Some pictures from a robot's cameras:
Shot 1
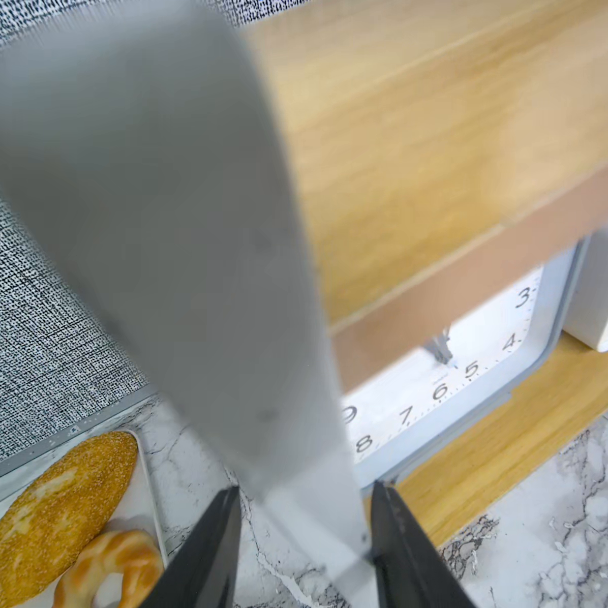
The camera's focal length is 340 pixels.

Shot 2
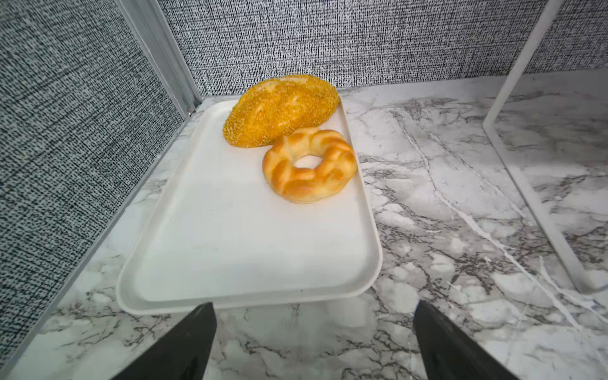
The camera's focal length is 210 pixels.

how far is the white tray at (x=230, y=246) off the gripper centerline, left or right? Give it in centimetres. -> 7.3 left
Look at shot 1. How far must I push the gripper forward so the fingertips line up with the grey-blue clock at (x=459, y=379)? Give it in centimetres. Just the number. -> 8.1
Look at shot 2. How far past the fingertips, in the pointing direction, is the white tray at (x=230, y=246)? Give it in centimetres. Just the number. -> 8.8
